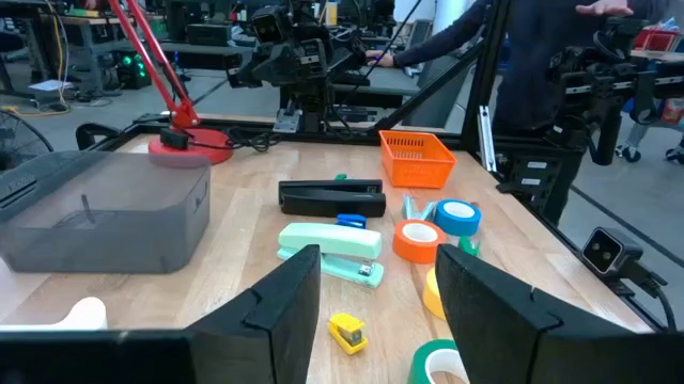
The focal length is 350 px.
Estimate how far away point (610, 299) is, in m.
0.38
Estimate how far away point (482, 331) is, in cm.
7.7
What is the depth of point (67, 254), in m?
0.33
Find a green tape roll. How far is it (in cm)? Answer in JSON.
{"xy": [435, 356], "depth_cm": 27.5}
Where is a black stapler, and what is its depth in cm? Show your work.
Location: (310, 197)
Endpoints: (279, 198), (385, 198)
Size in the image = 385 - 279 = 106 px
Real size ~ 14.8 cm
Depth = focal length * real size / size in the image = 350 * 14.8 / 106 = 48.9 cm
